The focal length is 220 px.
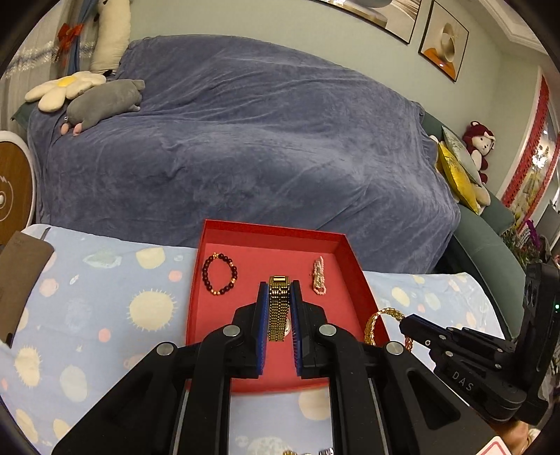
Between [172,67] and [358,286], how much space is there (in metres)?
1.352

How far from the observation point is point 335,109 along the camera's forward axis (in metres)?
0.971

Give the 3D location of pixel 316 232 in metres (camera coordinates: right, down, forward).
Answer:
(0.059, -0.005, 0.361)

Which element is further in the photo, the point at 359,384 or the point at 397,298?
the point at 397,298

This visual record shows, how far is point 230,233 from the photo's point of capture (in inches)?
13.27

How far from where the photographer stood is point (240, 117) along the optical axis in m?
0.872

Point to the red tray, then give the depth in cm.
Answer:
(196,280), 25.0 cm

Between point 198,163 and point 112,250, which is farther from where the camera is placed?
point 198,163

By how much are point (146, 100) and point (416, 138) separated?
1652mm

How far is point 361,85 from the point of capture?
1.032 metres

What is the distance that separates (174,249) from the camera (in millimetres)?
316

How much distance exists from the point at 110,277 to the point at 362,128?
123.8 cm

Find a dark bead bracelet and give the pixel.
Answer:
(219, 275)

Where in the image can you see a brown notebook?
[19, 270]

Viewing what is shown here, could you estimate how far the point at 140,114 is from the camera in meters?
0.735

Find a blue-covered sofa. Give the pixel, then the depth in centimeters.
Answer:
(245, 140), 72.4 centimeters

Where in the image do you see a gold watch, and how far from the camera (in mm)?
(278,308), 122 mm

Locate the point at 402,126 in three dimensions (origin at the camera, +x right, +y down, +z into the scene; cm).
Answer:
(77.6, -69.8, 110.7)

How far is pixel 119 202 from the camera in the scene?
0.633 meters

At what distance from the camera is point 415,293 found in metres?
0.383

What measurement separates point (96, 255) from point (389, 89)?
168.5cm

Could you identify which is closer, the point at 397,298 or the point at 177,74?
the point at 397,298
